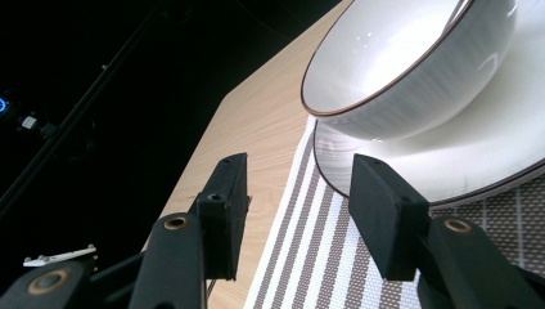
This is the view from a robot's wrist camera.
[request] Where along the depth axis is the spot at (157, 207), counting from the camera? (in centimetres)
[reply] 124.5 cm
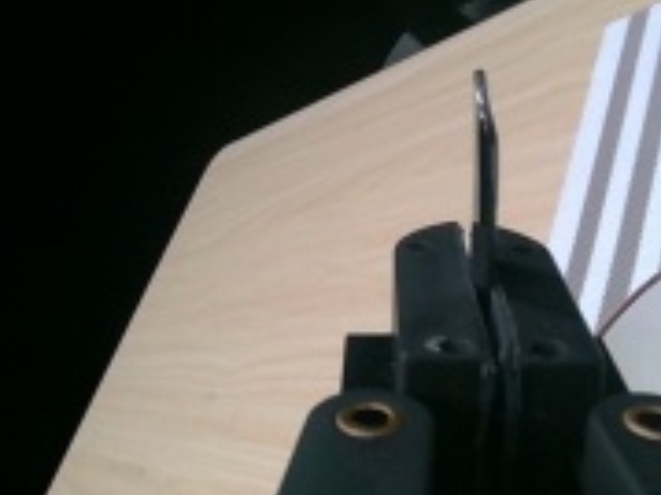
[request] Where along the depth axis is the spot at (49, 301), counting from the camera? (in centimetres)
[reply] 131.2 cm
